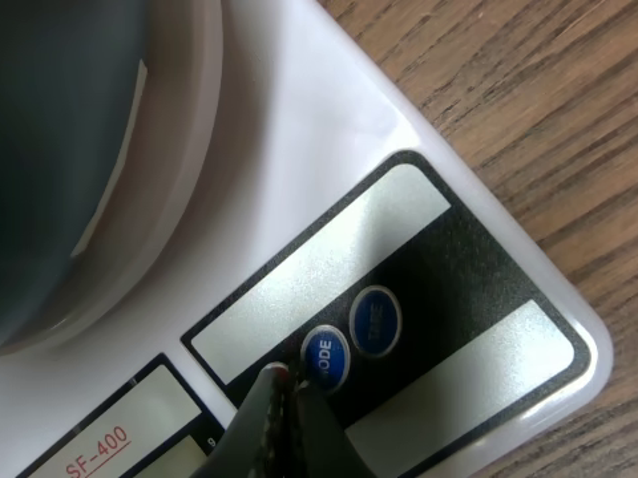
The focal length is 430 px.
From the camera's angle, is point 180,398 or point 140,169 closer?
point 140,169

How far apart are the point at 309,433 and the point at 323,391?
0.031 metres

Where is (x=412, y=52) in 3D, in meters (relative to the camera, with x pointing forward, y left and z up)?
(0.110, -0.023, 0.047)

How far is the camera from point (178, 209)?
89 millimetres

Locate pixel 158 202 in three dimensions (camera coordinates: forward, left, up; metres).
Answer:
(0.084, 0.032, 0.007)

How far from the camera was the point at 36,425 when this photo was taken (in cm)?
11.0

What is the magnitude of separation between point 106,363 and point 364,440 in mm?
64

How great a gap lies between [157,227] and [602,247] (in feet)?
0.318

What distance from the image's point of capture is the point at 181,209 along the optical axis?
0.293 feet

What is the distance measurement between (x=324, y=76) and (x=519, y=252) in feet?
0.175

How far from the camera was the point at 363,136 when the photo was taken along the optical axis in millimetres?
90

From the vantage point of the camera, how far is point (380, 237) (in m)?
0.090

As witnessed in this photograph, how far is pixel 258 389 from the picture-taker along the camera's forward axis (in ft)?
0.264

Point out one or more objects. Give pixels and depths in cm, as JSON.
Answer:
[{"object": "blue MODE button", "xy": [322, 357], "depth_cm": 9.5}]

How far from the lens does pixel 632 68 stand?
3.87 inches

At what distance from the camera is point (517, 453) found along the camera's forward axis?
0.337 feet
